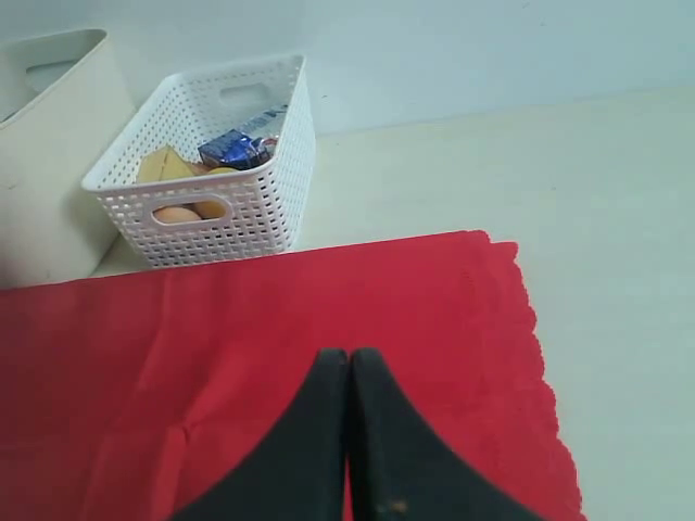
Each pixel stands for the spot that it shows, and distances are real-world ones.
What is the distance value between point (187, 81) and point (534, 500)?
47.7 centimetres

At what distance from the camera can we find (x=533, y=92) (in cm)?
52.9

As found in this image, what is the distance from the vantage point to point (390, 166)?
19.66 inches

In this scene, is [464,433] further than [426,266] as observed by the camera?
No

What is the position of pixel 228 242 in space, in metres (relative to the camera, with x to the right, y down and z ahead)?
(-0.089, 0.002, 0.409)

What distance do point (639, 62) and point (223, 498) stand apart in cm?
56.0

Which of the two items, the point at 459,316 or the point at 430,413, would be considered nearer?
the point at 430,413

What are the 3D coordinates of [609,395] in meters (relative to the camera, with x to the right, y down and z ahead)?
(0.140, 0.083, 0.286)

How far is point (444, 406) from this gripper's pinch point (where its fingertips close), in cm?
18.1

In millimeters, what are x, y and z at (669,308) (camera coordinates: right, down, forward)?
(193, 41, 322)

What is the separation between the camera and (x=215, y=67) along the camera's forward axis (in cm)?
53.5

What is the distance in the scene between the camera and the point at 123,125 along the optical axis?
501mm

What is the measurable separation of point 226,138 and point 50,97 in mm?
145

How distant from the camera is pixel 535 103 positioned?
0.537 m

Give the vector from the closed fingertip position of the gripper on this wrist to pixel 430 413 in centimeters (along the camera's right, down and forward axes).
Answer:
(4.3, 5.8, 16.3)

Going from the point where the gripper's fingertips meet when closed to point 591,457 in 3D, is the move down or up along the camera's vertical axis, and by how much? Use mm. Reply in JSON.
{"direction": "down", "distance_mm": 72}

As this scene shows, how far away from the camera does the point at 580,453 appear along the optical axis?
0.265 m

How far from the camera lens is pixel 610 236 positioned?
377 mm

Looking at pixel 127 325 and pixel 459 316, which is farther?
pixel 127 325

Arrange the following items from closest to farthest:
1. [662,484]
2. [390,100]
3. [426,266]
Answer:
[662,484] → [426,266] → [390,100]

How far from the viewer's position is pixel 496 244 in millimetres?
384

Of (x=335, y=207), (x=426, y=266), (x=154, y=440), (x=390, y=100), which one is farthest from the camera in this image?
(x=390, y=100)

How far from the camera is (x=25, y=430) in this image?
32.9cm

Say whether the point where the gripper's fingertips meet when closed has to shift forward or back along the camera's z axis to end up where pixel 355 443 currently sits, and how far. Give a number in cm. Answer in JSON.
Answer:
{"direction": "back", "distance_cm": 2.4}

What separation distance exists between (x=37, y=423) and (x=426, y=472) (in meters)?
0.337

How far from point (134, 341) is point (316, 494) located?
0.338 metres

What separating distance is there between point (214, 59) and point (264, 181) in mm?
227
